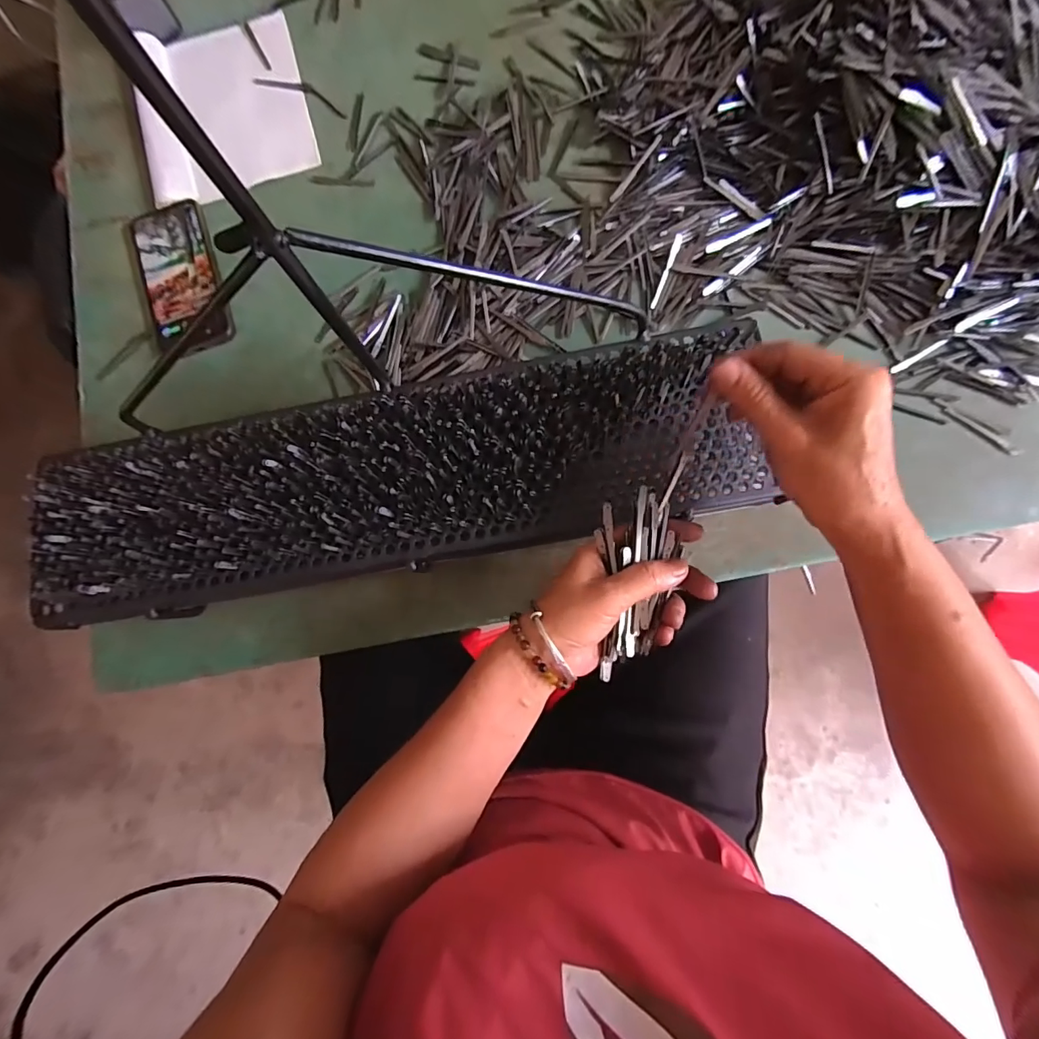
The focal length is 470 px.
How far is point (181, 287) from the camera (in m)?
0.467
